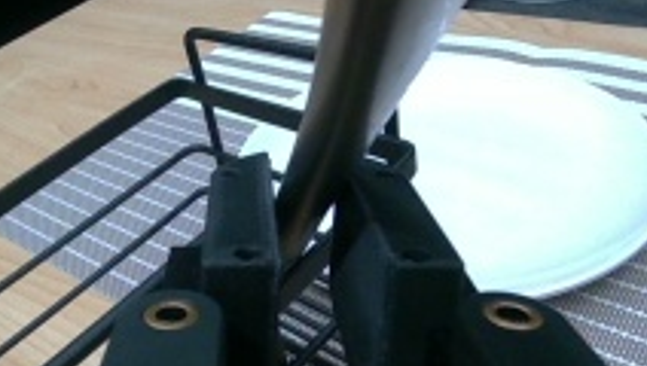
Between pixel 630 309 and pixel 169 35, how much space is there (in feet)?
1.355

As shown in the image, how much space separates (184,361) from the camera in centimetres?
6.2

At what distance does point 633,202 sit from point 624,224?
17 mm

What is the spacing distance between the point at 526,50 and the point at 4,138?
1.173 ft

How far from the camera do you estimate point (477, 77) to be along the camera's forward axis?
0.399m

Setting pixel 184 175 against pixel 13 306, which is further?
pixel 184 175

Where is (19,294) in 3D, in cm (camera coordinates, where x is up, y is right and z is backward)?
(-5.5, -15.0, -31.1)

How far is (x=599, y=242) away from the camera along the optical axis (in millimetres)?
283

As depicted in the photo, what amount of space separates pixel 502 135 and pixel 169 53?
0.278 meters

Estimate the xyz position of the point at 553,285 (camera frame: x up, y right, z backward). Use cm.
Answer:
(-3.8, 8.5, -26.1)

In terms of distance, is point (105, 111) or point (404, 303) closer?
point (404, 303)

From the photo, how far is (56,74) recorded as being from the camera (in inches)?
20.35

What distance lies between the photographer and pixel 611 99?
360mm

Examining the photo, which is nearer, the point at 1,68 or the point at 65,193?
the point at 65,193

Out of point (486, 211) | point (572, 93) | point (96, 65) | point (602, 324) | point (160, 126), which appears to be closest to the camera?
point (602, 324)

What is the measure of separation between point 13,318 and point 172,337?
272mm

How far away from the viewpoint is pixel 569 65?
1.398 feet

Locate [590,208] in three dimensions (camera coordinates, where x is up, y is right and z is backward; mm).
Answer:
(-11, 116, -309)

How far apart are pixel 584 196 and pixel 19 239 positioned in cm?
28.5

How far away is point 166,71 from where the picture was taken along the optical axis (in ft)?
1.618

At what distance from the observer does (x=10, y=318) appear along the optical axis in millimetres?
299

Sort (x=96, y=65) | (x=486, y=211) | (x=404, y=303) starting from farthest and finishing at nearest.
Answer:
(x=96, y=65) → (x=486, y=211) → (x=404, y=303)

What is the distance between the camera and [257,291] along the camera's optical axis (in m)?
0.076
